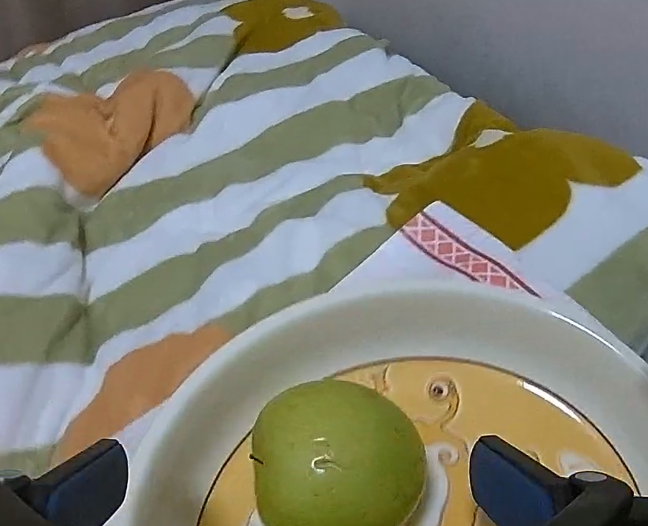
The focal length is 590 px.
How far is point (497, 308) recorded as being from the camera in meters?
0.216

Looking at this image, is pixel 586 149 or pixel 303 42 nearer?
pixel 586 149

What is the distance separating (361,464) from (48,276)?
44.3 centimetres

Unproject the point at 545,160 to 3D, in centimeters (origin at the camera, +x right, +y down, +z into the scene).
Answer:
(18.1, -8.6, 45.5)

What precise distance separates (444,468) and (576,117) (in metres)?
0.694

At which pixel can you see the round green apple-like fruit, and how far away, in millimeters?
(338,465), 153 millimeters

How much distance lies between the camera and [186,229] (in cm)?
58.8

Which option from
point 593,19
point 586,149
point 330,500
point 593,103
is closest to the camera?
point 330,500

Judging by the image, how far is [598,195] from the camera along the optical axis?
1.402ft

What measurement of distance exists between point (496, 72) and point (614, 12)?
25.0 centimetres

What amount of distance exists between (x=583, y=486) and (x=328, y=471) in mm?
74

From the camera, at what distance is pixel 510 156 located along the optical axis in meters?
0.468

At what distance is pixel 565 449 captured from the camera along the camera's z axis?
7.80 inches

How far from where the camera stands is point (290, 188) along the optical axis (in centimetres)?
59.6

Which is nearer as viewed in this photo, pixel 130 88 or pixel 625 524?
pixel 625 524

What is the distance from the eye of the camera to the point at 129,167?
2.156ft

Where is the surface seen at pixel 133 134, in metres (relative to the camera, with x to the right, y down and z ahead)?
(-0.227, -0.158, 0.674)

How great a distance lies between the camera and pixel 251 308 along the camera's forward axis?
448 millimetres
